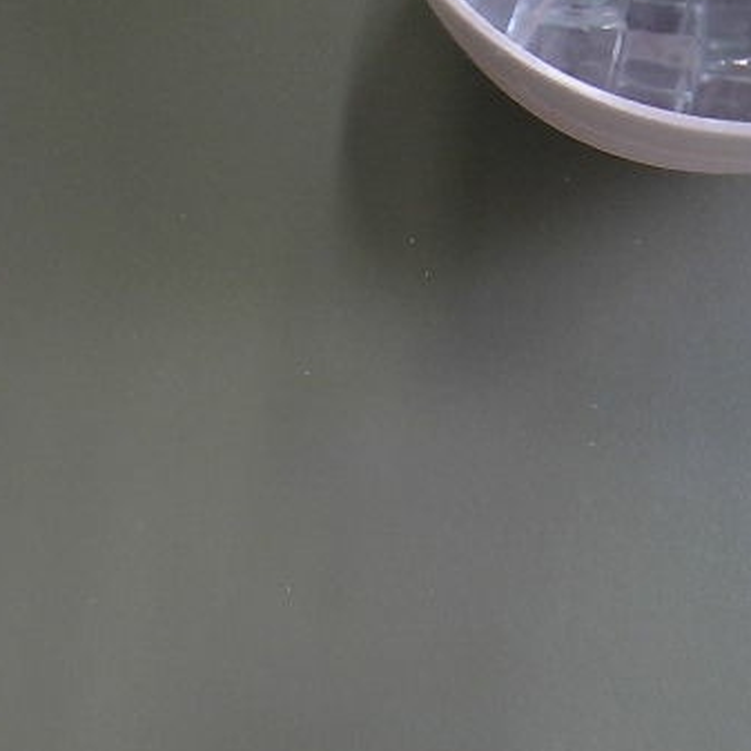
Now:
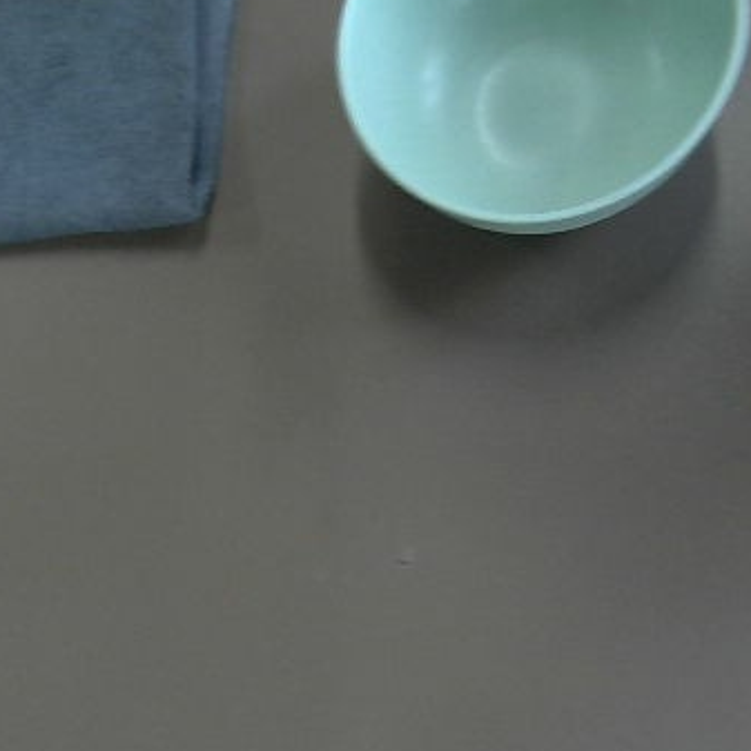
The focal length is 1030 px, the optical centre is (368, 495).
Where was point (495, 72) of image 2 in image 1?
out of view
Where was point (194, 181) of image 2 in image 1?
out of view
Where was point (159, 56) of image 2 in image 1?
out of view
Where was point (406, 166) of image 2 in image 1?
out of view
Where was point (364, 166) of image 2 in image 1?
out of view
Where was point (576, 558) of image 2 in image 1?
out of view
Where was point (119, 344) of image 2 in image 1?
out of view
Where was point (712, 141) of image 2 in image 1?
out of view
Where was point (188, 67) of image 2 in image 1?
out of view
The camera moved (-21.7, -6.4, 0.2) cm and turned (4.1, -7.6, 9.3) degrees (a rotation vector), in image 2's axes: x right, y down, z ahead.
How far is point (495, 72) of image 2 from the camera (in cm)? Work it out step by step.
Same point in image 1: out of view, so can't triangulate
Depth by eye ≈ 39.2 cm
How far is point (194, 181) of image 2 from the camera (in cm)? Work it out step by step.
Same point in image 1: out of view, so can't triangulate
Depth by eye ≈ 42.3 cm
